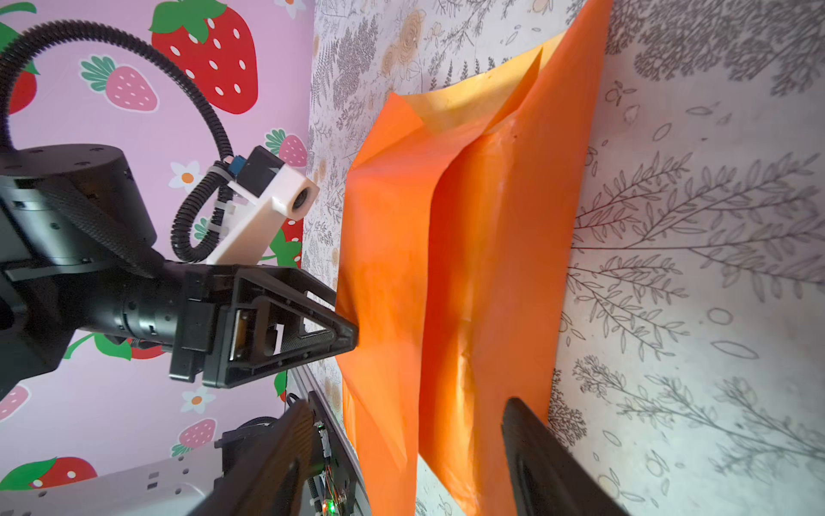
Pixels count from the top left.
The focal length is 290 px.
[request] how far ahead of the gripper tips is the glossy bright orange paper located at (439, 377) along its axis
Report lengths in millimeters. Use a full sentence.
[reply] Projected onto the approach axis, the distance from the fingertips to the glossy bright orange paper located at (439, 377) comes to 31 mm.
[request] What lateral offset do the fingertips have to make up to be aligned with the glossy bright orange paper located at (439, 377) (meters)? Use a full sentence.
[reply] Taken left-right from the claw, the glossy bright orange paper located at (439, 377) is located 0.016 m right.
